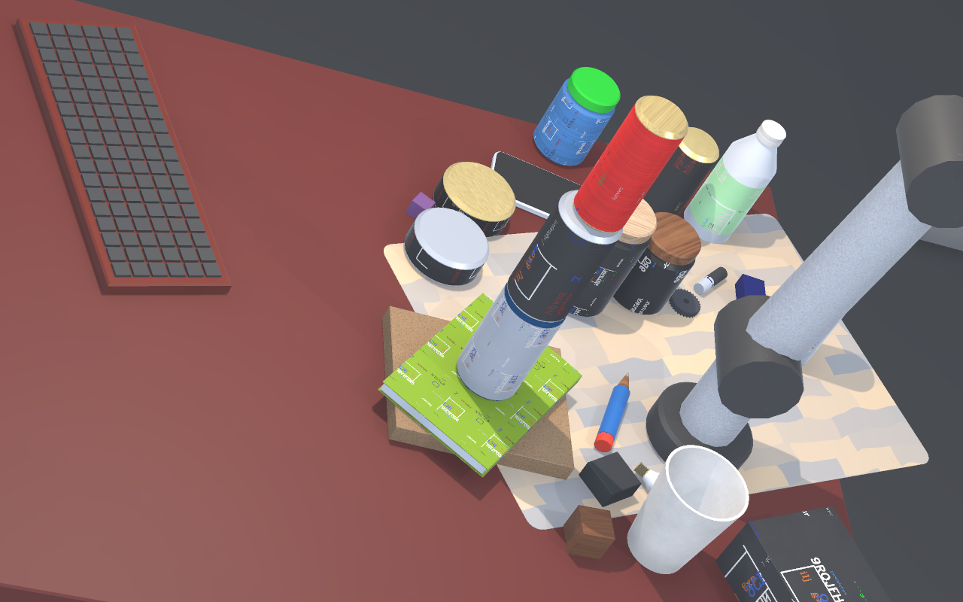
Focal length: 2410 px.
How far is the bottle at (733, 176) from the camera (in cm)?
263.7
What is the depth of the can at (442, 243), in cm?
246.9
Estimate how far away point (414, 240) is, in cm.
248.1
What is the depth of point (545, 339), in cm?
230.0
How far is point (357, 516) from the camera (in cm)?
223.6
